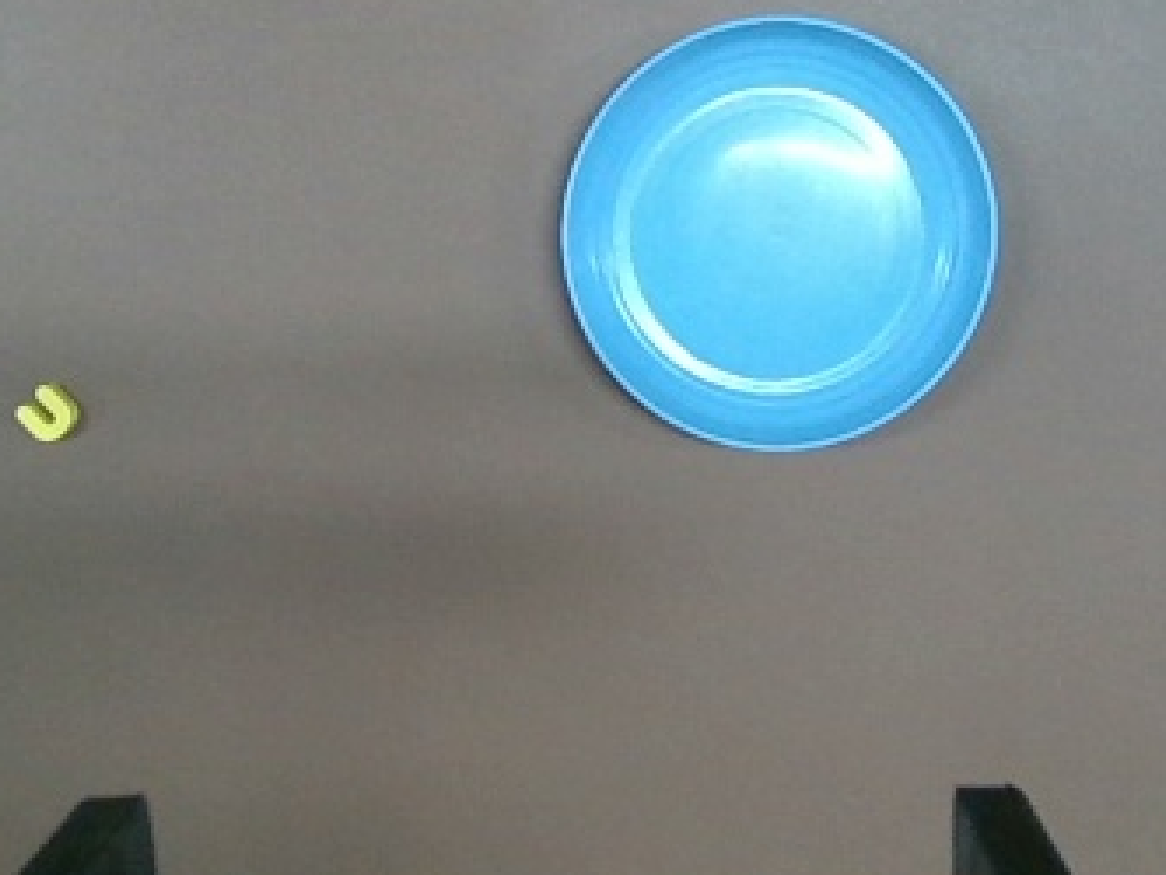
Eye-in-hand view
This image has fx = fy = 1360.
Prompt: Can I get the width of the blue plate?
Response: Roughly 7.7 inches.

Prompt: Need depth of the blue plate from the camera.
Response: 24.8 inches or so.

